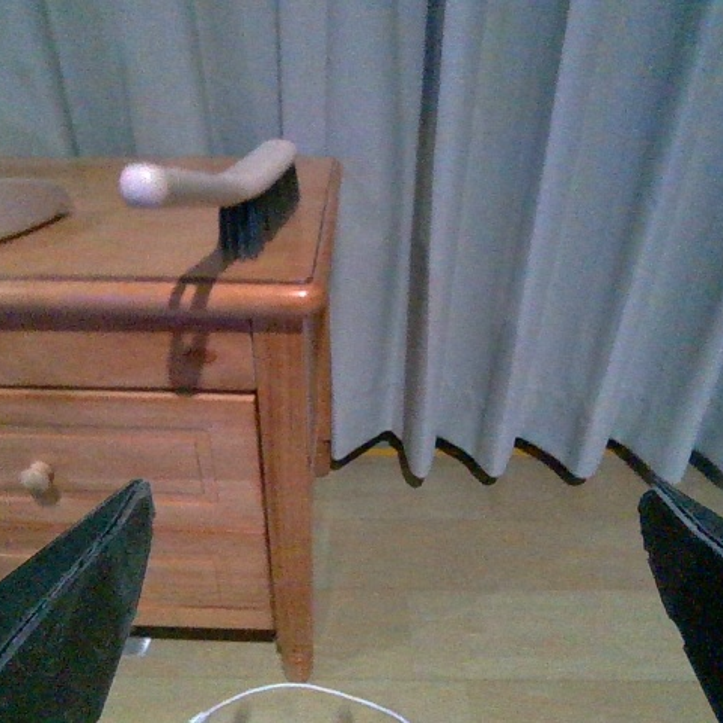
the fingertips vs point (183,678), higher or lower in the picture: higher
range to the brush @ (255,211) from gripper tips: 38.5 cm
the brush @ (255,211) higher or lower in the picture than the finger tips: higher
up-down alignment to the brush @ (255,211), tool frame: 5.4 cm down
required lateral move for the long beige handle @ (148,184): left
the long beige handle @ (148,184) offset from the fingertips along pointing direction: 21.5 cm
